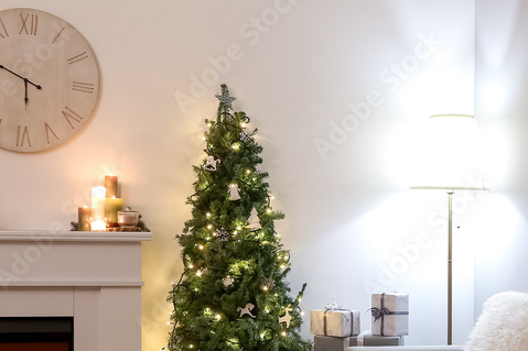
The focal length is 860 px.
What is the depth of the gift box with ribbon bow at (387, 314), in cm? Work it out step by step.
Edges: (389, 292), (389, 336)
Physical span ≈ 20.8 cm
Span in the image = 336 − 292 = 44 px
Depth = focal length × physical span / span in the image = 860 × 20.8 / 44 = 406.5 cm
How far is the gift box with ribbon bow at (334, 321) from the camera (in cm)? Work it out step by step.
Edges: (310, 321), (360, 321)
Physical span ≈ 23.7 cm
Span in the image = 360 − 310 = 50 px
Depth = focal length × physical span / span in the image = 860 × 23.7 / 50 = 407.6 cm
